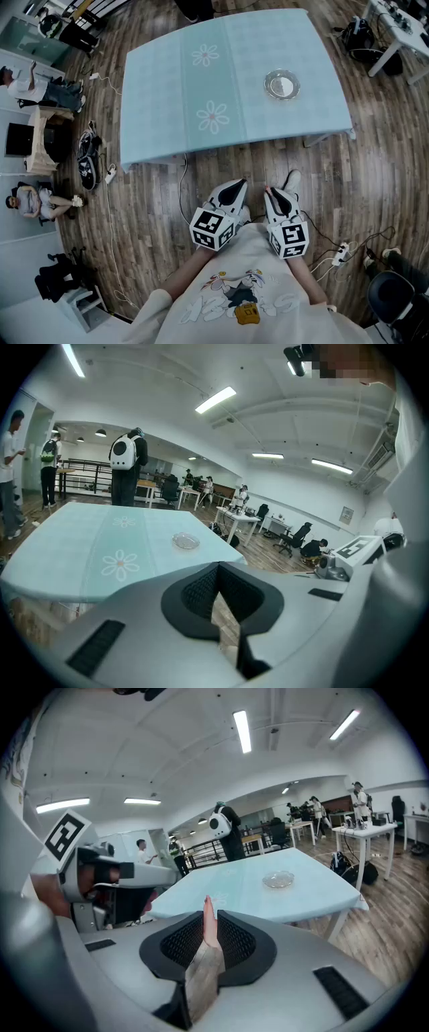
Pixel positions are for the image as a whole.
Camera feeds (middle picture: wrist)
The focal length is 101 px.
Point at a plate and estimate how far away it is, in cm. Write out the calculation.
Pixel: (186, 541)
Edge pixels: (172, 540), (198, 540)
Apparent size = 198 - 172 = 26 px
True size ~ 15.4 cm
Distance = focal length * true size / apparent size = 101 * 15.4 / 26 = 59.8 cm
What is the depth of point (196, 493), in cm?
347.3
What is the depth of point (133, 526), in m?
0.51
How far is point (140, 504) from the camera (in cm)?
250.6
